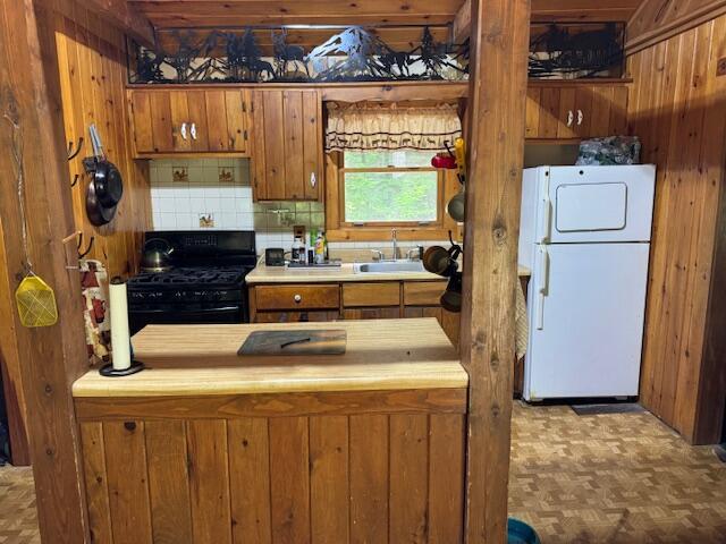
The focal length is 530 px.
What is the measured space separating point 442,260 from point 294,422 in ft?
2.20

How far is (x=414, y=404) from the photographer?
57.6 inches

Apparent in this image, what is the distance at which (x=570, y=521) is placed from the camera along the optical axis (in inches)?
89.4

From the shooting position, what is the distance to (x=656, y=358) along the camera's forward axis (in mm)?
3219

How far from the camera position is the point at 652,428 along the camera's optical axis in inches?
121

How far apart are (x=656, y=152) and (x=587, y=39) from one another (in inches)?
35.9

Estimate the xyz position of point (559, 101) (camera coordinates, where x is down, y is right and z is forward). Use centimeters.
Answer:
(-109, 126, 338)

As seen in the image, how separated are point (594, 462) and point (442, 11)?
2707 mm

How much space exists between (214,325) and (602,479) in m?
1.99

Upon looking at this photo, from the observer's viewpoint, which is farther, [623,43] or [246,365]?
[623,43]

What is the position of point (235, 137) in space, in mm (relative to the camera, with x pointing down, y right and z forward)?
(-860, -816, 3377)

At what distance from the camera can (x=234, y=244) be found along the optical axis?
3793mm

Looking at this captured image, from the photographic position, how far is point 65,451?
56.1 inches

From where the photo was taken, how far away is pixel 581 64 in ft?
11.6

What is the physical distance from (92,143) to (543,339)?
9.36 feet

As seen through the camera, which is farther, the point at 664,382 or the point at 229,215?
the point at 229,215

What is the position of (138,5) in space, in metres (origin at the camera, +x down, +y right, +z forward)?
(-1.58, -1.32, 3.12)

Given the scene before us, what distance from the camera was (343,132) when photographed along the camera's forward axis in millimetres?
3588

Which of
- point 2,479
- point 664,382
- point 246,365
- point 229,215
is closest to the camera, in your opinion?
point 246,365

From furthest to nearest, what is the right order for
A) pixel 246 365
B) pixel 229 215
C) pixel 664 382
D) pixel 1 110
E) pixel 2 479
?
pixel 229 215 → pixel 664 382 → pixel 2 479 → pixel 246 365 → pixel 1 110

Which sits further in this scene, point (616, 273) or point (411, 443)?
point (616, 273)

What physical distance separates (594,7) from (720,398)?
2397 mm

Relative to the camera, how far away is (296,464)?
1495mm
